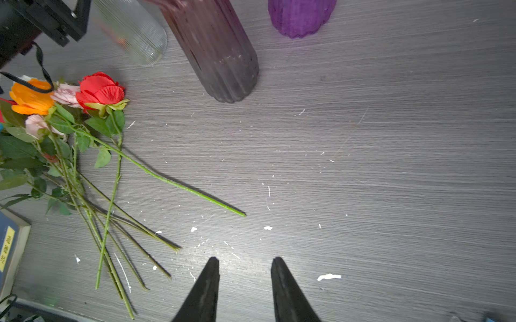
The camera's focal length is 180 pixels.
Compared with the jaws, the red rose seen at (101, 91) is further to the left in the image.
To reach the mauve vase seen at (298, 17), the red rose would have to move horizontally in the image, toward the right.
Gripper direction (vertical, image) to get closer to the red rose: up.
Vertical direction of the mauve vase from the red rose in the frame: up
